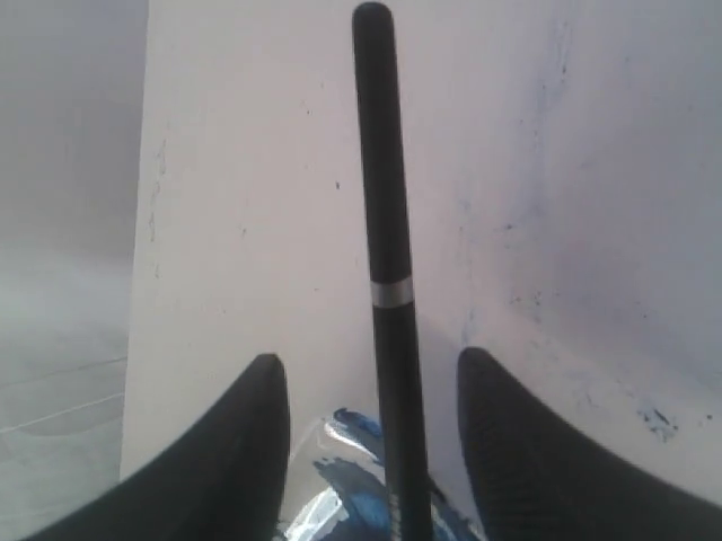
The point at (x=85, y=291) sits 47.3 centimetres from the camera.
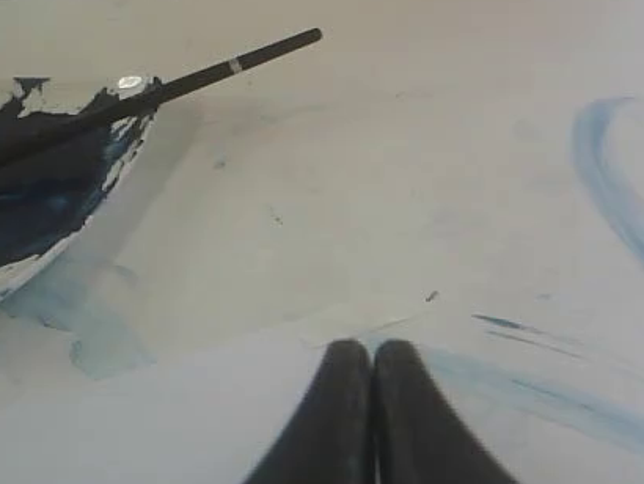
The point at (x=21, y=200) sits 45.6 centimetres from the camera.
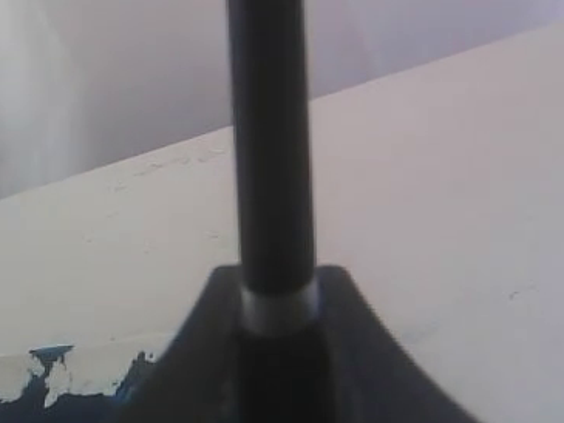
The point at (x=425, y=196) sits 47.3 centimetres from the camera.
